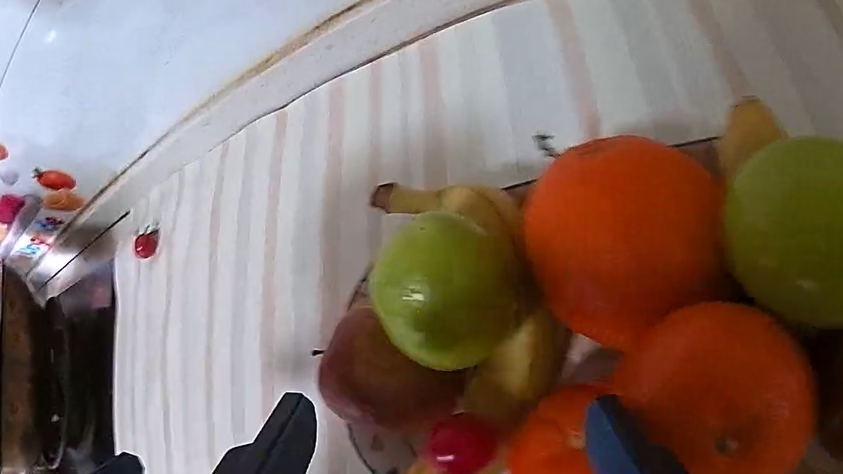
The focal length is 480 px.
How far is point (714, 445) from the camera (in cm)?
10.0
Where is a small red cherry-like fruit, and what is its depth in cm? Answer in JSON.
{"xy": [462, 445], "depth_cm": 16.5}
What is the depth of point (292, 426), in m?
0.10
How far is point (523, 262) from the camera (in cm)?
19.2
